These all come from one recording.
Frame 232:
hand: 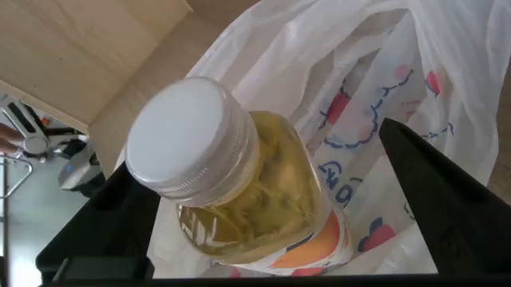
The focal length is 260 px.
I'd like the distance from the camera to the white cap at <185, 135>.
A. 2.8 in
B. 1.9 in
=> A. 2.8 in
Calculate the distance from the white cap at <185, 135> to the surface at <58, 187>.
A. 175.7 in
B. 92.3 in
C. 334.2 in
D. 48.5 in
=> B. 92.3 in
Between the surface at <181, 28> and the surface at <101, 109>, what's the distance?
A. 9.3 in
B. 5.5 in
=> A. 9.3 in
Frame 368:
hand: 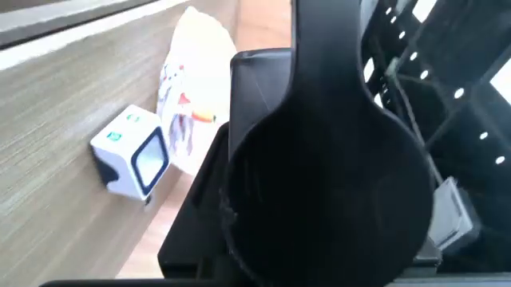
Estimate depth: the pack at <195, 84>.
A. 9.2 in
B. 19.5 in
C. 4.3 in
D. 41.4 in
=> B. 19.5 in
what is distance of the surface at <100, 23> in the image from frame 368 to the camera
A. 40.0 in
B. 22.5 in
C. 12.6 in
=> C. 12.6 in
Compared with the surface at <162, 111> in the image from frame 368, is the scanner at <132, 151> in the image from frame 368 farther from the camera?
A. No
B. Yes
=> A. No
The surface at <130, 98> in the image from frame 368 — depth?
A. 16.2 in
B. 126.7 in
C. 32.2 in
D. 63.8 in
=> A. 16.2 in
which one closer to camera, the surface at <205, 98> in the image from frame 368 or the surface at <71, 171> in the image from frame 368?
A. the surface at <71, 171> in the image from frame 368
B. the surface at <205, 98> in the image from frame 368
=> A. the surface at <71, 171> in the image from frame 368
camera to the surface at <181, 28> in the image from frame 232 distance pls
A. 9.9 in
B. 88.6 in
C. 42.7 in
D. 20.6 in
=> D. 20.6 in
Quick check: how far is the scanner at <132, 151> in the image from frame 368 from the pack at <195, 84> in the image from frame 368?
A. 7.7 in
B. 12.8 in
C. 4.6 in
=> A. 7.7 in
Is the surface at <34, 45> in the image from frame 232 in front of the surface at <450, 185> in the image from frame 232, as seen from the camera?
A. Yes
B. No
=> B. No
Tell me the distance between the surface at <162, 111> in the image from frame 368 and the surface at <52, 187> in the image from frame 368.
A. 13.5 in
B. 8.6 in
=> B. 8.6 in
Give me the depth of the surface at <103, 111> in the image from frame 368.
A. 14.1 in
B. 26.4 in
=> A. 14.1 in
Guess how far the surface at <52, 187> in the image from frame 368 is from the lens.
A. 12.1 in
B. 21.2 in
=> A. 12.1 in
